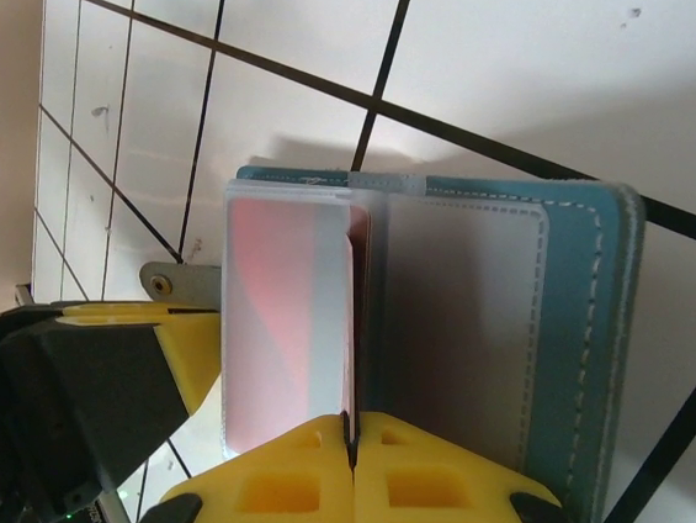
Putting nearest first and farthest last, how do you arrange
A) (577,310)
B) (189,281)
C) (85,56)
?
(577,310), (189,281), (85,56)

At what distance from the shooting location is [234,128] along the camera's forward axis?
0.635 ft

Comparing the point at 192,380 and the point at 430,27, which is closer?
the point at 430,27

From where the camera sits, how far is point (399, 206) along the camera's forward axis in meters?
0.11

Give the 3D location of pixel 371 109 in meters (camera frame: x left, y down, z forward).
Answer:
(-0.007, -0.044, 0.140)

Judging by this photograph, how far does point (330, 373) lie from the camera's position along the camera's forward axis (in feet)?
0.40

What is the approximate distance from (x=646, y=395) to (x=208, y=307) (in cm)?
16.3

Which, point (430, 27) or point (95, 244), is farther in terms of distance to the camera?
point (95, 244)

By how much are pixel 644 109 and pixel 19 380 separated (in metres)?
0.18

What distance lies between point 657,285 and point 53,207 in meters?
0.45

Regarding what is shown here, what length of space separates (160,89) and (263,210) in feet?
0.48

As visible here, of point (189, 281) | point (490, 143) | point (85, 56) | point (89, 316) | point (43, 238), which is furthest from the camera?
point (43, 238)

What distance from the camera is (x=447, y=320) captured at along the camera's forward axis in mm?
96

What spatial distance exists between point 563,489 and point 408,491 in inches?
1.07

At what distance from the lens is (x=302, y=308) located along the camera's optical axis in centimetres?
12.9

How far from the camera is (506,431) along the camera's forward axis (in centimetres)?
8.5

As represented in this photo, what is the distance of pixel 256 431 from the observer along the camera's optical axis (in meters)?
0.15

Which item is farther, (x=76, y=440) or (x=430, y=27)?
(x=76, y=440)

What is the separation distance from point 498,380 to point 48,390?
144 mm

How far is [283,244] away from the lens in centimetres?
13.1

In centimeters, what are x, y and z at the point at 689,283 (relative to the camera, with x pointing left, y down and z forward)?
(-6.1, 0.4, 8.7)

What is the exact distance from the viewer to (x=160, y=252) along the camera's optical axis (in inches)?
10.00

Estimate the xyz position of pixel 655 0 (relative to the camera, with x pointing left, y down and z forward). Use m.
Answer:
(-0.056, -0.047, 0.088)
